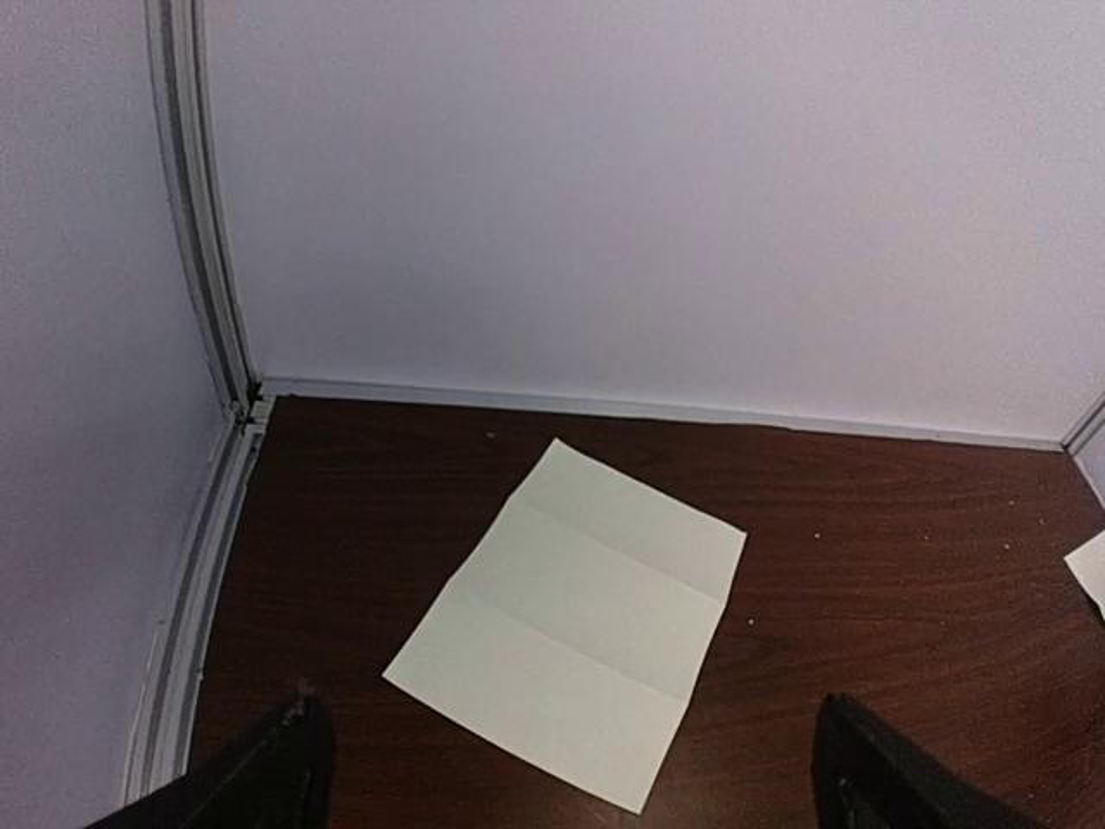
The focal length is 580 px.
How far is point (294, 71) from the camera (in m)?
0.32
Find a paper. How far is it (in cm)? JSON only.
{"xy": [561, 646], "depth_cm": 38.2}
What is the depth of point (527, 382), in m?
0.55
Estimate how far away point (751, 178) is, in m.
0.42
